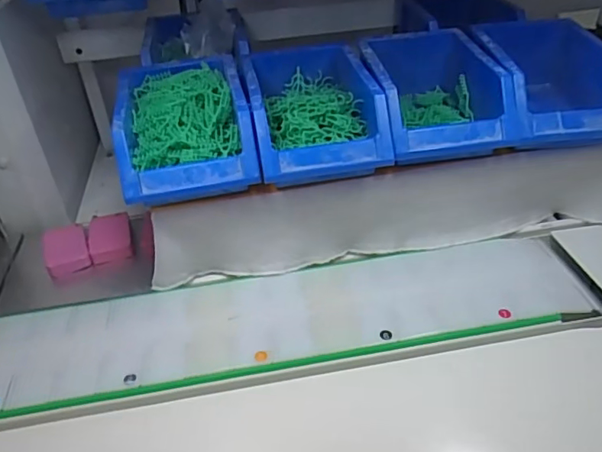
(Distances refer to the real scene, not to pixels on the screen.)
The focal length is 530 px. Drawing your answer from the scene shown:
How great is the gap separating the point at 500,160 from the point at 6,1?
560mm

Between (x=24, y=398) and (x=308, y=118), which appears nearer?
(x=24, y=398)

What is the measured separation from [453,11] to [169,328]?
57.7 centimetres

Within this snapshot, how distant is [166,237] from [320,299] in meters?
0.17

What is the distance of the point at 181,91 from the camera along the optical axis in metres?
0.52

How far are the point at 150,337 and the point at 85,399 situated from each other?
2.98 inches

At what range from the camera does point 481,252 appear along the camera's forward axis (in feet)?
1.86

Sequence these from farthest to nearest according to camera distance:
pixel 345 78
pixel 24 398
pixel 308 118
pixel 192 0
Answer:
pixel 192 0 → pixel 345 78 → pixel 308 118 → pixel 24 398

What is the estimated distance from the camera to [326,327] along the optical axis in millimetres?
498

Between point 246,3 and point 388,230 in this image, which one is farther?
point 246,3

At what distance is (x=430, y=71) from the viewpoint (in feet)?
2.07

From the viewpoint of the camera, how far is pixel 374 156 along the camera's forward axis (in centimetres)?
49.2

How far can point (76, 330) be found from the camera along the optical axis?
0.51 m

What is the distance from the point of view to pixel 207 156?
0.49m

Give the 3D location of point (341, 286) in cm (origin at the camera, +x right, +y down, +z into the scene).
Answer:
(4.2, 6.2, 53.9)

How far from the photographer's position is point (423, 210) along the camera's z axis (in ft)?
1.84

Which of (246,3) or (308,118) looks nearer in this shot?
(308,118)

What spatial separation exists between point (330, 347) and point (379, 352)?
44 millimetres

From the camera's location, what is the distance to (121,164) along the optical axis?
0.47 meters

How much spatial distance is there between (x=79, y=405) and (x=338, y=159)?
30.9 centimetres

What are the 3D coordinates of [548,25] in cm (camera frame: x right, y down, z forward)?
(29.0, -23.5, 62.1)

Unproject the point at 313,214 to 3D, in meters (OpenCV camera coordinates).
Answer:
(0.013, -0.012, 0.535)

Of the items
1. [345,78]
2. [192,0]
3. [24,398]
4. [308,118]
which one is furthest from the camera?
[192,0]
